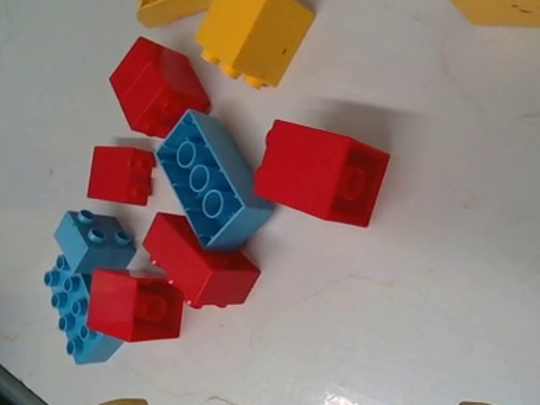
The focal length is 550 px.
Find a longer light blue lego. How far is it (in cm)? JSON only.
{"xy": [89, 347], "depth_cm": 30.4}
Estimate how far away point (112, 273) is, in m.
0.277
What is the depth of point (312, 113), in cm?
24.7
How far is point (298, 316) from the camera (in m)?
0.242
